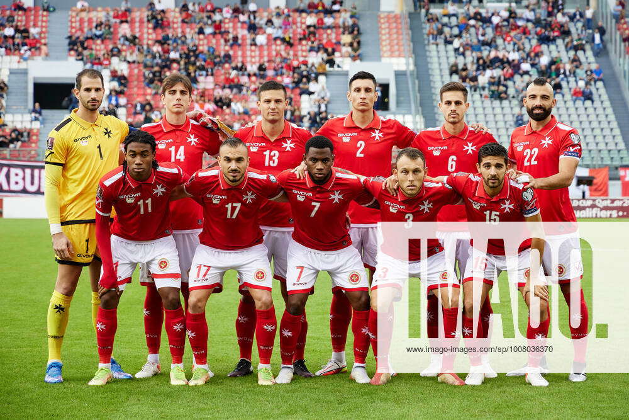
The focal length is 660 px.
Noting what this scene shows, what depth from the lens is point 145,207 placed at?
543cm

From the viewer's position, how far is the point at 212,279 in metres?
5.46

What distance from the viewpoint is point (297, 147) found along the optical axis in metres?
6.05

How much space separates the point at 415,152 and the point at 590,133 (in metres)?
24.5

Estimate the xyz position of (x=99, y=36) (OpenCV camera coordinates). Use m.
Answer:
(-10.28, -8.26, 31.64)

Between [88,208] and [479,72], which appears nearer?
[88,208]

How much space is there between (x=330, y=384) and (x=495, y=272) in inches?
64.3

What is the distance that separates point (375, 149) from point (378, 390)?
2141mm

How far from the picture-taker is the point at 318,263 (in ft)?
18.1

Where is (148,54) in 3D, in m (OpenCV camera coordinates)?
(-7.79, -7.30, 31.14)

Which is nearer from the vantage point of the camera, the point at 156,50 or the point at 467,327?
the point at 467,327

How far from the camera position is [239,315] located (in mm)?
5902

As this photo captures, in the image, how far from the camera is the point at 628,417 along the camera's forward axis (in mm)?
4445

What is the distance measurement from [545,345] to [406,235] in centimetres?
157

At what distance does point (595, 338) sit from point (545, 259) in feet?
5.75

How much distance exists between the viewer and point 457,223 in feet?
19.1

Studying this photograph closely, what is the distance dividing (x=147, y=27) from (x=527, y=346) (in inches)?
1207

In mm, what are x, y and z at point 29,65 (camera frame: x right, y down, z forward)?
(-12833, -6494, 29891)

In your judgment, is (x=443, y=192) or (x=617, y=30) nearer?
(x=443, y=192)

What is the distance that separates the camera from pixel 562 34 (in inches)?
1288

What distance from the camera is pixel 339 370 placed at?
5777 millimetres
